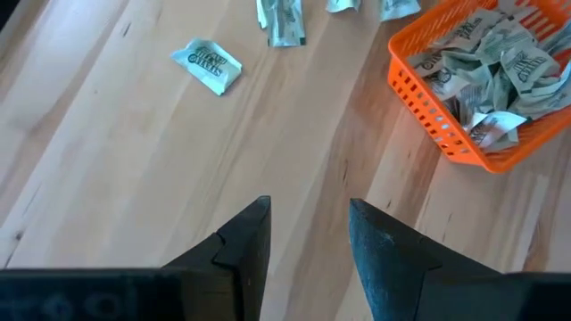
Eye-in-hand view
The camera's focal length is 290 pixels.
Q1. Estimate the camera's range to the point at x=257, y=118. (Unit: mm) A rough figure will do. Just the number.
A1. 247

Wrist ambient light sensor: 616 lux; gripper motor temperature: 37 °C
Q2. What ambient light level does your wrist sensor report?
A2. 616 lux

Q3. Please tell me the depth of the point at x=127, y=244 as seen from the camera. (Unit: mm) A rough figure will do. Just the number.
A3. 234

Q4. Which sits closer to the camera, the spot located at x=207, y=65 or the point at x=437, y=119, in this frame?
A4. point at x=437, y=119

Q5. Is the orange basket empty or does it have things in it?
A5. The orange basket has a pile of sachets in it.

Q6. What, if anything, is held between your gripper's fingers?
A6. Nothing is held between my gripper's fingers.

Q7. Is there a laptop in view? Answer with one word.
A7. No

